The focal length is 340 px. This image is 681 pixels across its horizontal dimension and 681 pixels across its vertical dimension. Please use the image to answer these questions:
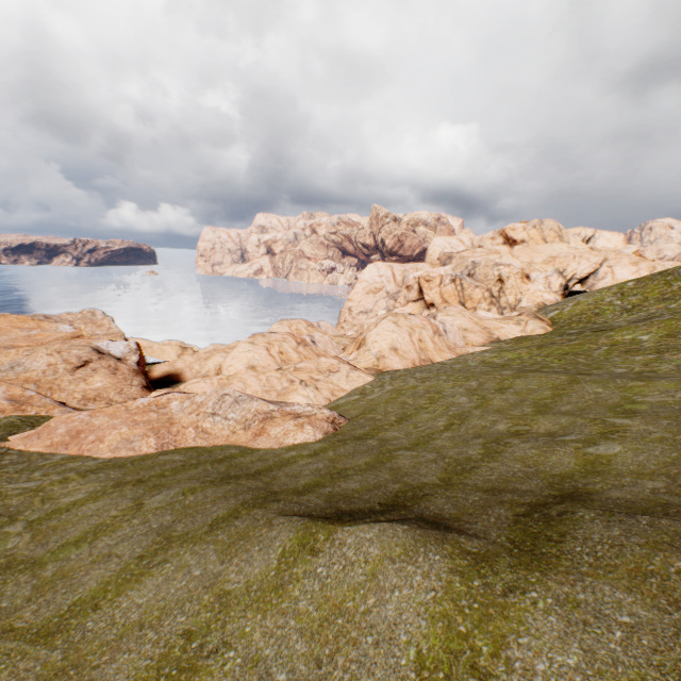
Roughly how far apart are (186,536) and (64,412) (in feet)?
80.6

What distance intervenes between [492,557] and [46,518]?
13437mm

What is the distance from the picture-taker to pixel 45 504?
12117 mm

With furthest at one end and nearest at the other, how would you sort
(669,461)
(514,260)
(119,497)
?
(514,260)
(119,497)
(669,461)

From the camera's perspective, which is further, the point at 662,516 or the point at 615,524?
the point at 662,516

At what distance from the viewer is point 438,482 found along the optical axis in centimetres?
1049

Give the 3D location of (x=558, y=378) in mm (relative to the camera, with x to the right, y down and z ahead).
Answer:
(13630, 2366, 21328)

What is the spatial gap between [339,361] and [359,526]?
25.4 m

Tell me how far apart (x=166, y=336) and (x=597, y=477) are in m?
85.0

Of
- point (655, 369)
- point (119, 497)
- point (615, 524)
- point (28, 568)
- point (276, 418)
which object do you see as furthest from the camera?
point (655, 369)

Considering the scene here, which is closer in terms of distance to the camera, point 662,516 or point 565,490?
point 662,516

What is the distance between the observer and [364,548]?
5859 mm

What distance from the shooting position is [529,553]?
5.81 metres

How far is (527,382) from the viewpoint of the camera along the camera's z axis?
21.5 m

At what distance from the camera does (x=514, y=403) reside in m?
18.7

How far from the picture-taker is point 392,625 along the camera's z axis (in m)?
4.79

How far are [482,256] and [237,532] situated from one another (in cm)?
7903

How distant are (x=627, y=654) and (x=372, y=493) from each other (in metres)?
6.46

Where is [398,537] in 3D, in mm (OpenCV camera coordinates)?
(1017, 3462, 5973)

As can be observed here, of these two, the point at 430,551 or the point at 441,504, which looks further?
the point at 441,504

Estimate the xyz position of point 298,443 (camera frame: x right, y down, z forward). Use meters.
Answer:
(-2.11, 5.16, 17.12)

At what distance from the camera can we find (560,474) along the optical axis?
10227 mm

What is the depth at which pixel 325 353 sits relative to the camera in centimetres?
4097
